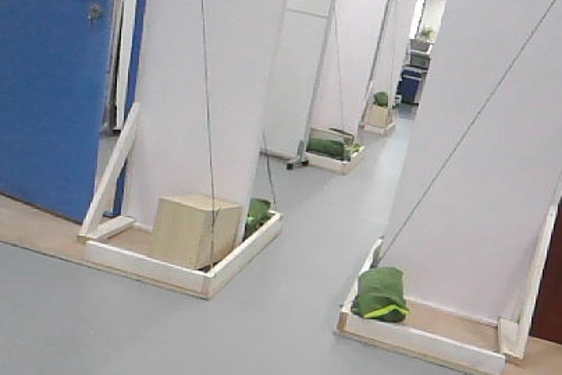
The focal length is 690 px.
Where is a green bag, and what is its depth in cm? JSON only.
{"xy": [380, 301], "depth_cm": 262.1}
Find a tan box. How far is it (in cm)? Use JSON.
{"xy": [182, 226], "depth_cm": 269.9}
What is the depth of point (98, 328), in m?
2.30
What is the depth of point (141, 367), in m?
2.12
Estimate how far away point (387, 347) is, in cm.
262.7
